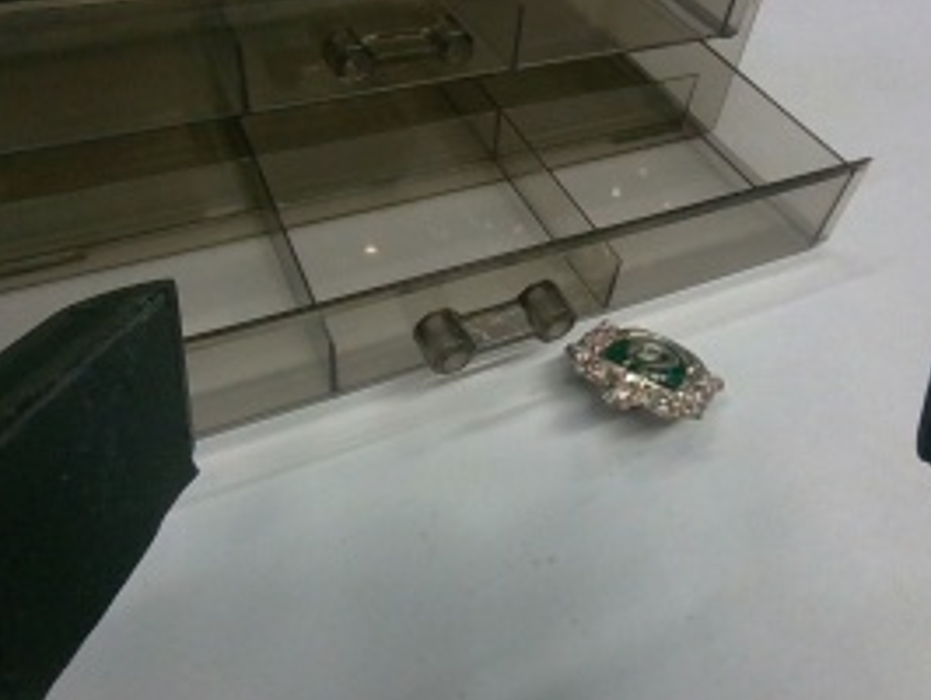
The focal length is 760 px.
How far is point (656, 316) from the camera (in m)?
0.201
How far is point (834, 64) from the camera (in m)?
0.308
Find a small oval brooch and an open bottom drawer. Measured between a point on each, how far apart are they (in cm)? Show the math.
Small oval brooch: pixel (645, 372), depth ≈ 17.4 cm
Open bottom drawer: pixel (442, 239), depth ≈ 21.3 cm
Difference across the image ≈ 5.8 cm
Depth difference = 21.3 - 17.4 = 3.9 cm
Distance = √(difference across the image² + depth difference²) = √(5.8² + 3.9²) = 7.0 cm
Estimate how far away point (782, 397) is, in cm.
18.7
